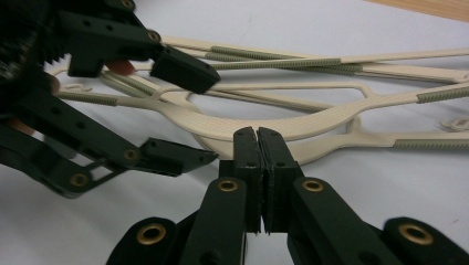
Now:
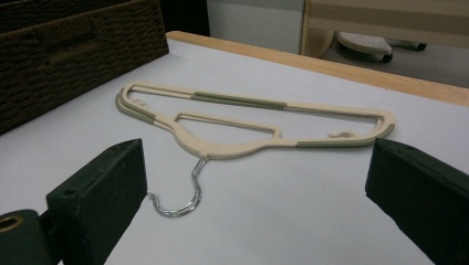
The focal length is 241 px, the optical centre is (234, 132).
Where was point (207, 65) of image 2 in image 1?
[222, 0]
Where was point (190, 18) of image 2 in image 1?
out of view
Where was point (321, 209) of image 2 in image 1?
out of view
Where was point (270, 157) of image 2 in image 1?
[349, 166]
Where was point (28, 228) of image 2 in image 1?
on the gripper
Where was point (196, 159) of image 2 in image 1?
hidden
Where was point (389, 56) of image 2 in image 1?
out of view
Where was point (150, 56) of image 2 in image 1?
out of view
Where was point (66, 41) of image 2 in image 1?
out of view
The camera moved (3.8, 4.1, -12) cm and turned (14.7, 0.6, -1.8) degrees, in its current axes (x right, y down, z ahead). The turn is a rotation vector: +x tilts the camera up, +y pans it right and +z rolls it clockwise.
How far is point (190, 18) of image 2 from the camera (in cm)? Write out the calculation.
Match in image 1: out of view, so can't triangulate
Depth ≈ 148.5 cm
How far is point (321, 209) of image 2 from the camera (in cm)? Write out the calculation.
Match in image 1: out of view, so can't triangulate
Depth ≈ 22.7 cm
